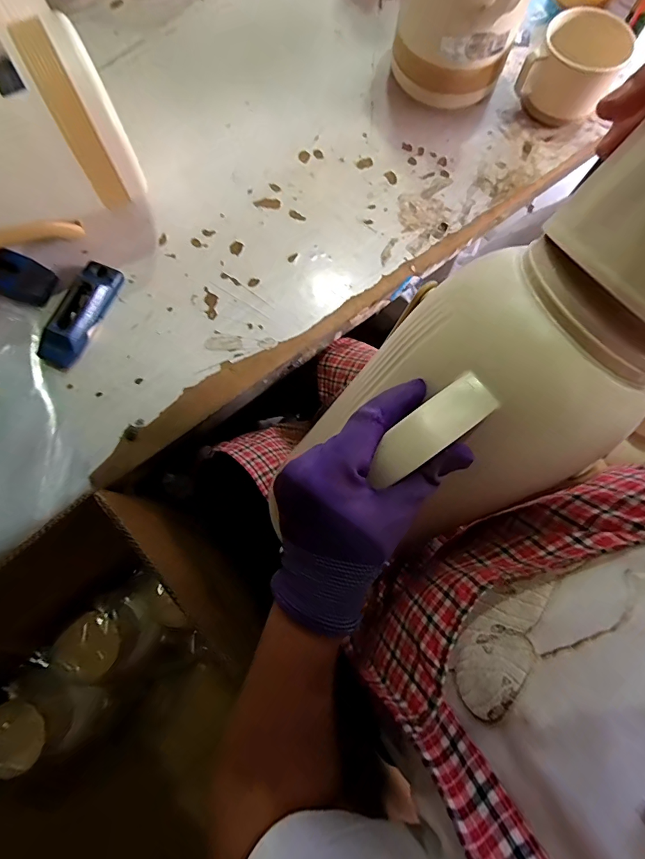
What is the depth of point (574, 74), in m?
0.504
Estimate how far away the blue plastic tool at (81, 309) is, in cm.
46.5
